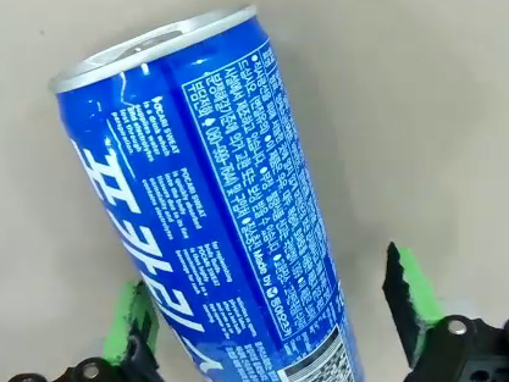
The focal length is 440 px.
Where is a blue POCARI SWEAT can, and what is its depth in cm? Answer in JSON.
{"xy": [176, 116], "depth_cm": 8.2}
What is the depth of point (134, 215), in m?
0.09
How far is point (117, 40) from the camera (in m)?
0.12
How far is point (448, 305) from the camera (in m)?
0.17
